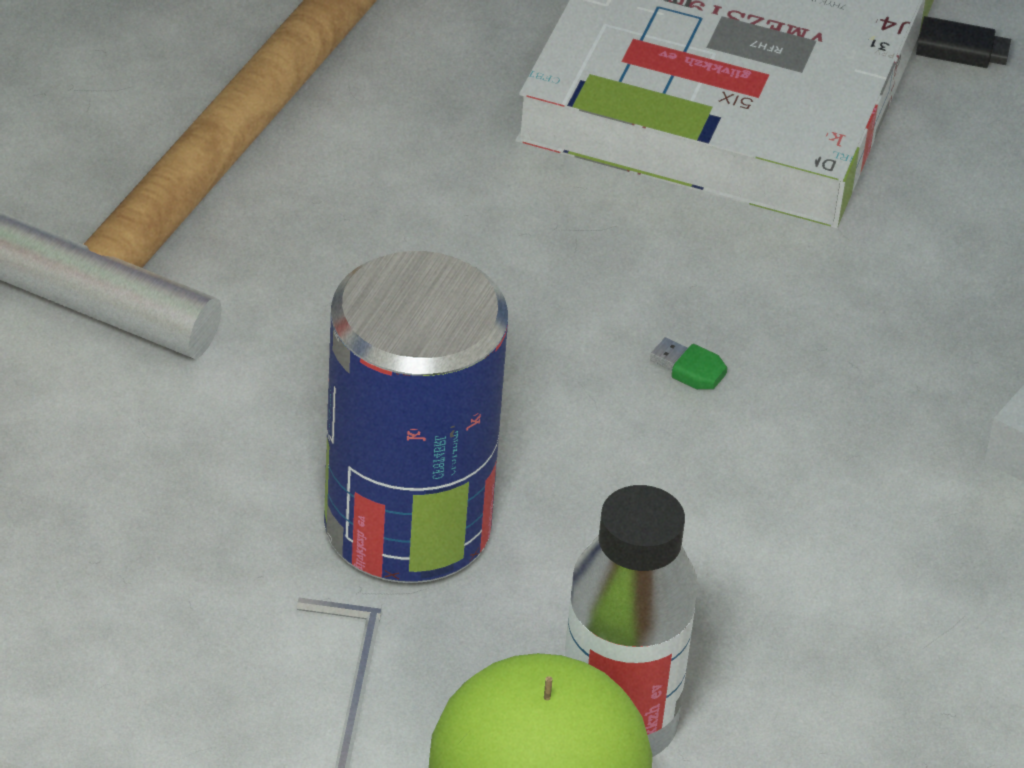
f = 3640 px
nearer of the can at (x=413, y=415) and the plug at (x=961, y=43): can
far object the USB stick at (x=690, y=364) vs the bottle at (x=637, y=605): USB stick
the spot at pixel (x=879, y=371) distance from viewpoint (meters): 1.52
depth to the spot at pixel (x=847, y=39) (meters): 1.63
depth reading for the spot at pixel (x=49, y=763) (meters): 1.34
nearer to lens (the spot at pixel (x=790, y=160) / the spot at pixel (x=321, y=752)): spot at pixel (x=321, y=752)
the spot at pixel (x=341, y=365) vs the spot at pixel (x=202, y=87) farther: spot at pixel (x=202, y=87)
